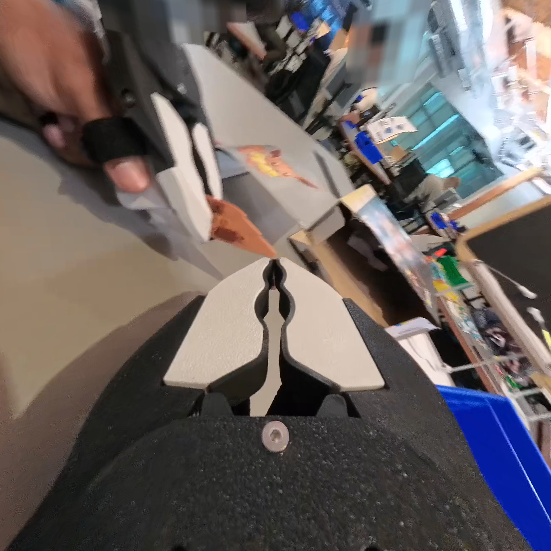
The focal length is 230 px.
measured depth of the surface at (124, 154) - 0.14 m
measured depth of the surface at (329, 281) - 0.33 m
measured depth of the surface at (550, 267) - 0.39 m
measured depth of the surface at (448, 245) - 4.69 m
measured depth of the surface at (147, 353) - 0.07 m
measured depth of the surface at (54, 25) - 0.13 m
